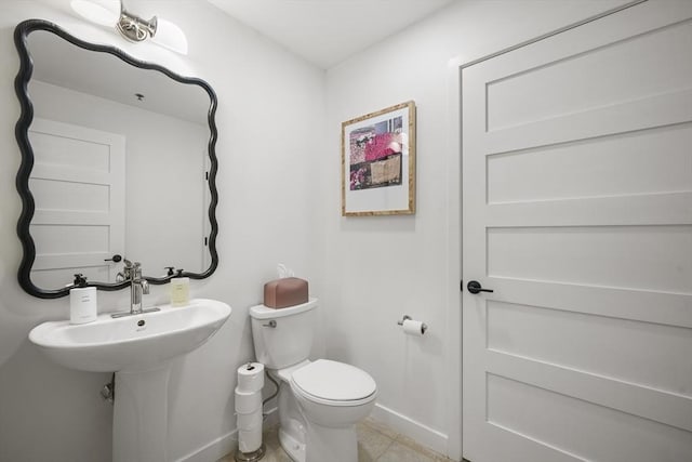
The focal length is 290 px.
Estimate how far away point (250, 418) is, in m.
1.52
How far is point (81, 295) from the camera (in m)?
1.12
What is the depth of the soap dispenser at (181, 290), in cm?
139.3
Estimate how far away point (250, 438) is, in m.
1.53
